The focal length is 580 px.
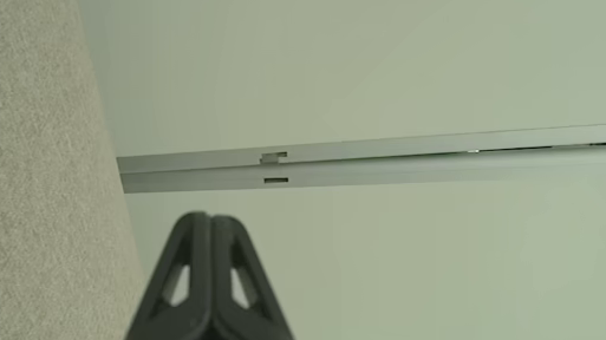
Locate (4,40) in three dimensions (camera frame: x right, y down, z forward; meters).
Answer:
(-0.136, -0.060, 0.250)

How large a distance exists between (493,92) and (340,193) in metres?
0.23

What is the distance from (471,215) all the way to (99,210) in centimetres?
62.4

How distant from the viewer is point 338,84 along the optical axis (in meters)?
0.75

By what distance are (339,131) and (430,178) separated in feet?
0.48

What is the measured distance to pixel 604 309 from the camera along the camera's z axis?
3.150ft

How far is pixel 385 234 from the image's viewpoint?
0.89 metres

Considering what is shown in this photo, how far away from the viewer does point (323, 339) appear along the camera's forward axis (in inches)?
39.46

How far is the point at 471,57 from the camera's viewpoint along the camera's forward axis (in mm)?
739

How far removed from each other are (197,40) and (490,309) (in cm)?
61.8

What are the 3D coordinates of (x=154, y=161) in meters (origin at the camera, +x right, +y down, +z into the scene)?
(-0.210, -0.013, 0.811)

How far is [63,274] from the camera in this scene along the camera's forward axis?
0.29 meters

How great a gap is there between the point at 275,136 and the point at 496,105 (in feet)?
0.90

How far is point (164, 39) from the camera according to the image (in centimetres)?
70.2

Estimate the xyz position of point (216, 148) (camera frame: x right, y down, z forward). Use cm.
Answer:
(-11.7, -2.9, 79.3)

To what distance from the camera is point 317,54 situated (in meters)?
0.73

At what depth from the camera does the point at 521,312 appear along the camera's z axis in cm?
96.2

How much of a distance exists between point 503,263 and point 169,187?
1.652ft
